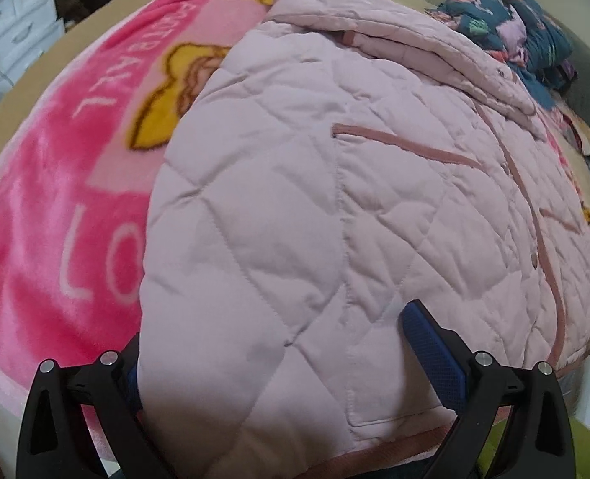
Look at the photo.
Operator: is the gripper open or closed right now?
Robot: open, fingers spread apart
Operator: How far away does pixel column 244, row 177 sit from the point where this was shot? Tell me briefly.
Robot: The depth of pixel column 244, row 177 is 11 cm.
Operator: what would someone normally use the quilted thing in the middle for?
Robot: it looks like a padded jacket or coat, which is worn to keep warm.
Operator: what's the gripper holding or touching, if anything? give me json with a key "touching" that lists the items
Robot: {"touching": ["pale pink quilted garment"]}
